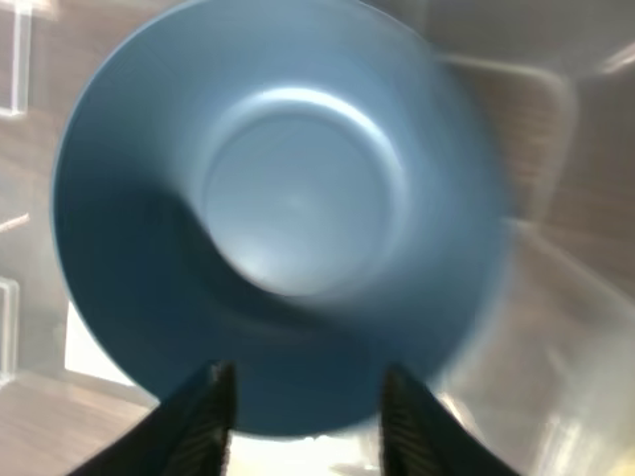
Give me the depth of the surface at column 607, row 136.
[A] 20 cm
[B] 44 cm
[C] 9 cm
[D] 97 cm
[A] 20 cm
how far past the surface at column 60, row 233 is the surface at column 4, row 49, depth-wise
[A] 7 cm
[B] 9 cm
[A] 7 cm
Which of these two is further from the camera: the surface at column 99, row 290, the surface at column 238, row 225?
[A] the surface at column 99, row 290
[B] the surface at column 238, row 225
[B] the surface at column 238, row 225
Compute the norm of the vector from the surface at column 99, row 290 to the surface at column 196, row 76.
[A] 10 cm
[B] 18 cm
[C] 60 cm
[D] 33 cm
[A] 10 cm
